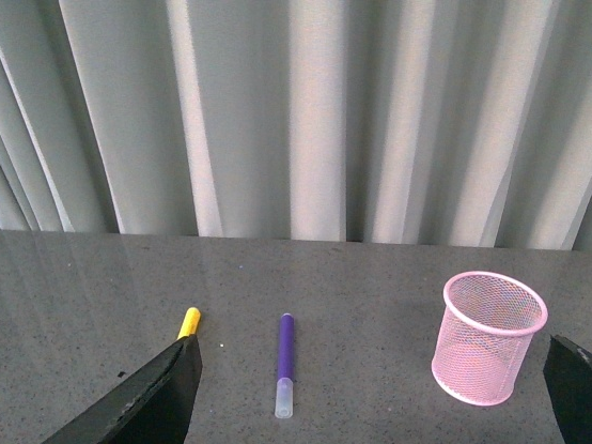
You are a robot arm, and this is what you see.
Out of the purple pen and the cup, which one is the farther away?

The purple pen.

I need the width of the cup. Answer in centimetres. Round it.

8 centimetres.

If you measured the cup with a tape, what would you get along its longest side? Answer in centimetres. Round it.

12 centimetres.

